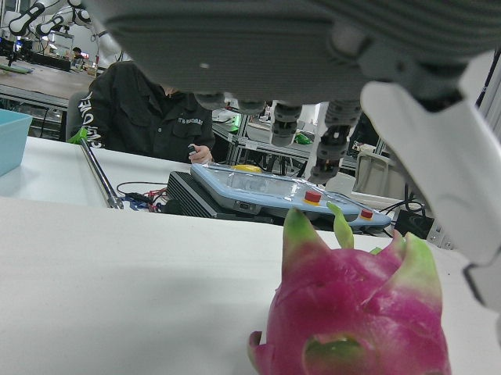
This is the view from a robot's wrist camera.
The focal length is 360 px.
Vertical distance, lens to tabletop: 17.6 cm
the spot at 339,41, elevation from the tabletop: 19.1 cm
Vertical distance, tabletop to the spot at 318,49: 18.8 cm
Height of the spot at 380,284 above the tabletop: 10.5 cm
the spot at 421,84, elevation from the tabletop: 18.6 cm
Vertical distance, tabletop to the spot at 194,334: 0.0 cm
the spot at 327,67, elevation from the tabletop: 18.6 cm
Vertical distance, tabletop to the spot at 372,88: 18.3 cm
